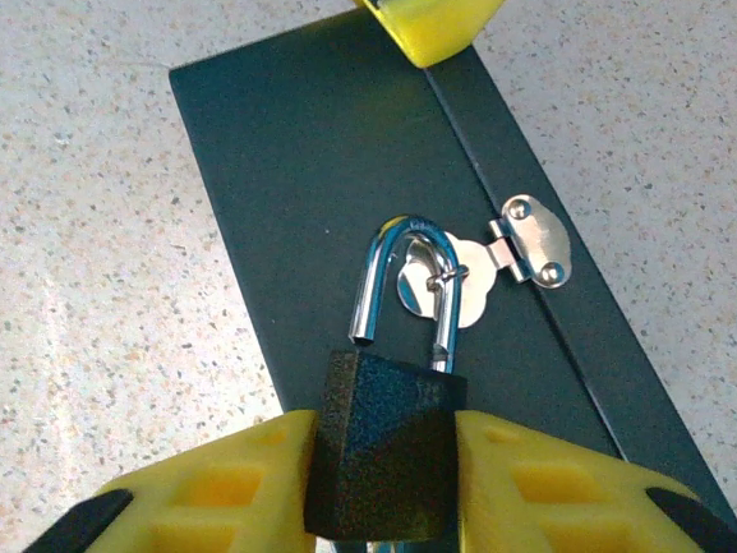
From the camera, how far is the padlock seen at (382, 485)? Say it as you would aloud.
Answer:
Eight centimetres
